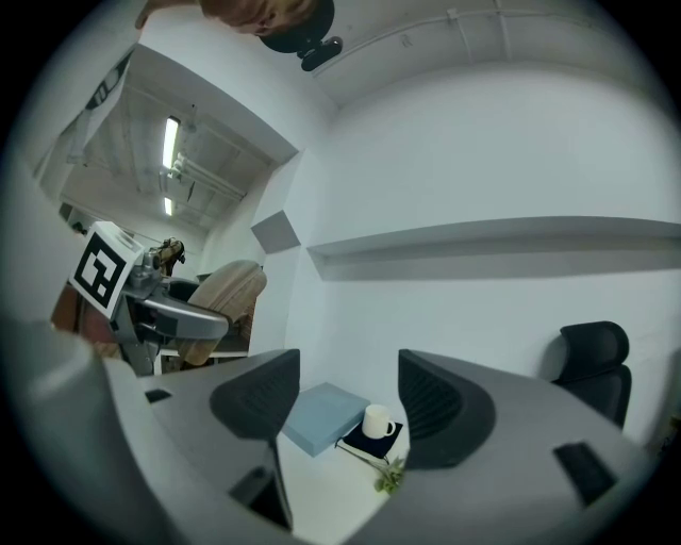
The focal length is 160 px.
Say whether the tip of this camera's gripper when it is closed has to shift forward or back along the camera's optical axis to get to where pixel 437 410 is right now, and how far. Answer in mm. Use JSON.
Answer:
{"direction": "back", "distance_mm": 55}

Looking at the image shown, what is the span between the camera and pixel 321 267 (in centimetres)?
91.3

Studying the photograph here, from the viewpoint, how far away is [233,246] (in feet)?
6.17

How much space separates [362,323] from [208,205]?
4644mm

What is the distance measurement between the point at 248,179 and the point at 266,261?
239.3 cm

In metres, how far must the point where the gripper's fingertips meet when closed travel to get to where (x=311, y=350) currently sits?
0.80

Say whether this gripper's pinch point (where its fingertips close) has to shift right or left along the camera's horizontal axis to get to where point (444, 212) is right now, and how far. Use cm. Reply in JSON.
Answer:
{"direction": "right", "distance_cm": 33.4}

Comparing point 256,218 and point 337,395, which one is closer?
point 337,395

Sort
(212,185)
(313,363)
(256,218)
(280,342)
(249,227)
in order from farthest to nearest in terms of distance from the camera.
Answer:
(212,185), (249,227), (256,218), (313,363), (280,342)

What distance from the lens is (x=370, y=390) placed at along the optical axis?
593 mm

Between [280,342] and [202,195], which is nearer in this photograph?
[280,342]

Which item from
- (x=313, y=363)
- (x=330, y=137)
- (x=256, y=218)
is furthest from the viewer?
(x=330, y=137)

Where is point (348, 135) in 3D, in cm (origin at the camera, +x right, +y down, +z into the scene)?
(2.9, -96.7, 94.2)

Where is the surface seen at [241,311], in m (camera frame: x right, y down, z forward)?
(-0.119, 0.045, 0.164)

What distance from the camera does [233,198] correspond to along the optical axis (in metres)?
2.38

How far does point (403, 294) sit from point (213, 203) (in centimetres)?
452.2

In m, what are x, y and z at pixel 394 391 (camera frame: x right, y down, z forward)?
(0.198, 0.475, 0.541)

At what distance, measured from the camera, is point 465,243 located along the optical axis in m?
0.53

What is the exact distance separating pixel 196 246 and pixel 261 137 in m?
5.57

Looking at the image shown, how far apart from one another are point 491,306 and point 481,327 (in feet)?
0.27

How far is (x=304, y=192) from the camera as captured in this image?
2.730 ft

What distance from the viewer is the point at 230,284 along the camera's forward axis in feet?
0.53

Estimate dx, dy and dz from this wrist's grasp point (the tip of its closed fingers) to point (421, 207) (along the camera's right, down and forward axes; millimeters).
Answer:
(279, -282, 406)

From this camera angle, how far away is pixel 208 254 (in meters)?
3.28

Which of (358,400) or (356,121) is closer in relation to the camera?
(358,400)

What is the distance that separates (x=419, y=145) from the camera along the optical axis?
0.58 m

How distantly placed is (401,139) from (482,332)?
3.023 ft
